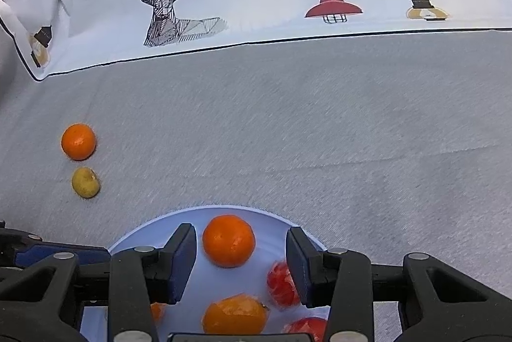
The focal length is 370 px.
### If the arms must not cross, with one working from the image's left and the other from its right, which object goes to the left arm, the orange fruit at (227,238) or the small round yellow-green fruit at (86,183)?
the small round yellow-green fruit

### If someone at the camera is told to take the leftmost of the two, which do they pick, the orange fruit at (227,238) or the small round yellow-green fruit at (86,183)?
the small round yellow-green fruit

